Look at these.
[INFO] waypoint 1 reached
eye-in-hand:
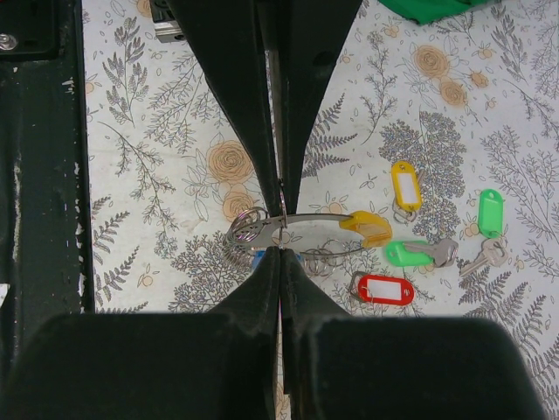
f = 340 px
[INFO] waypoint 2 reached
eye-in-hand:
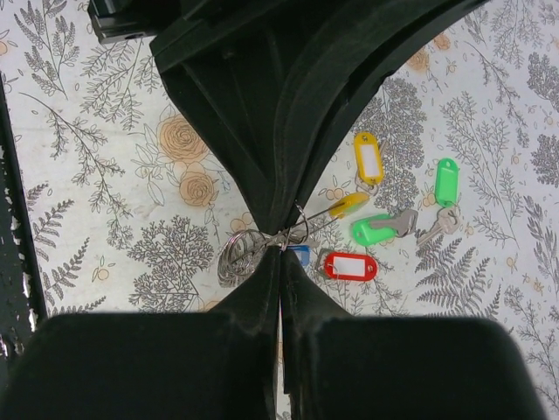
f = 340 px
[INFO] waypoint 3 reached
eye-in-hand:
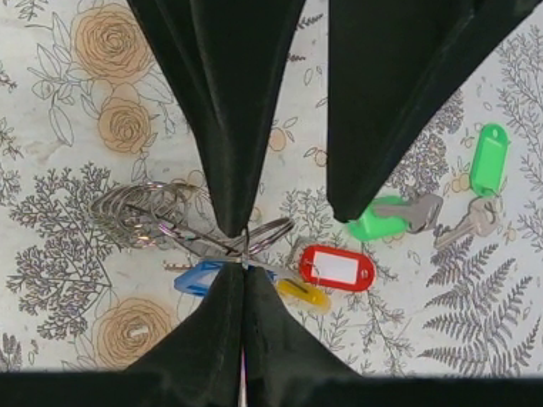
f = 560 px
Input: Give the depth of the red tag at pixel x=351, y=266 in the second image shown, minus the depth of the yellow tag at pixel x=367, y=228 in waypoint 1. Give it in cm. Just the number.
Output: 10.4
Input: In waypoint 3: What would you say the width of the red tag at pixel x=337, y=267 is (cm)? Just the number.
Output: 2.2
